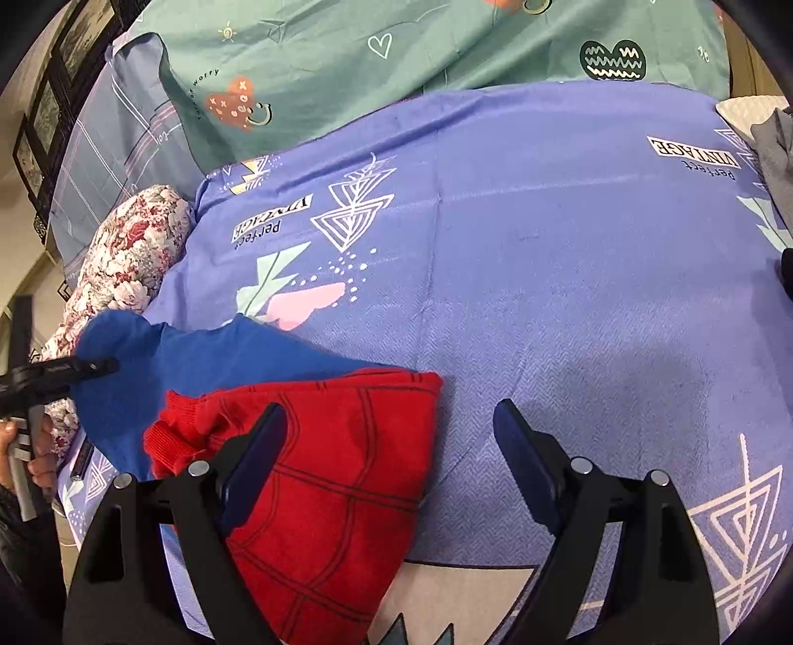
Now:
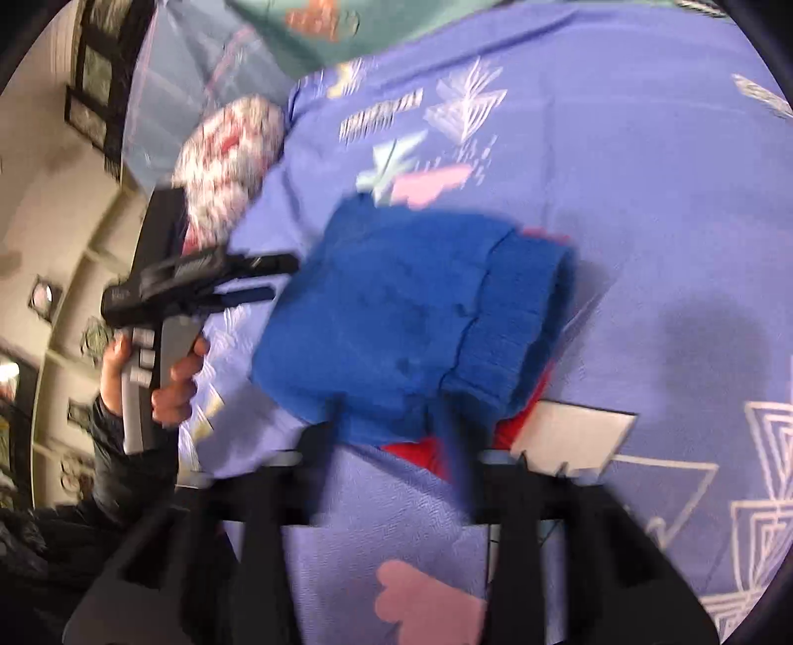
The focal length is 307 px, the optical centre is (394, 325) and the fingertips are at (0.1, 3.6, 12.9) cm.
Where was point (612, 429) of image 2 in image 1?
[506, 586]
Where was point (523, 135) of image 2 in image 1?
[404, 245]
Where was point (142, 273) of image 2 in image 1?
[14, 371]
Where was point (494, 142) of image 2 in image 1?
[372, 256]
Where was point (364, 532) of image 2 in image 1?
out of view
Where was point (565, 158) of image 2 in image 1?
[447, 268]
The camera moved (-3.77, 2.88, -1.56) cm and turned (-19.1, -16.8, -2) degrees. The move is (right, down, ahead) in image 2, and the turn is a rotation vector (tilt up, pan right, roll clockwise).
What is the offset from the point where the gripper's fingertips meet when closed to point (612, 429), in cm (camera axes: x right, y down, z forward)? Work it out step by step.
In image 1: (506, 586)
Lens distortion: too large to triangulate
Depth by eye: about 12.0 cm
Right of the camera: about 11.1 cm
Down from the camera: about 5.3 cm
Offset = (right, down, depth) - fingertips = (11.1, 5.3, 12.0) - (0.1, 3.6, 12.9) = (11.0, 1.7, -0.9) cm
Is that point where the fingertips would close? no
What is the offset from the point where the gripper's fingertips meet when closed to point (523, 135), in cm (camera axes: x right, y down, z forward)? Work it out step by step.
In image 1: (404, 245)
Lens distortion: too large to triangulate
Depth by eye: about 23.0 cm
Right of the camera: about 12.2 cm
Down from the camera: about -18.0 cm
Offset = (right, down, depth) - fingertips = (12.2, -18.0, 23.0) - (0.1, 3.6, 12.9) = (12.1, -21.6, 10.1) cm
Is that point where the fingertips would close? no
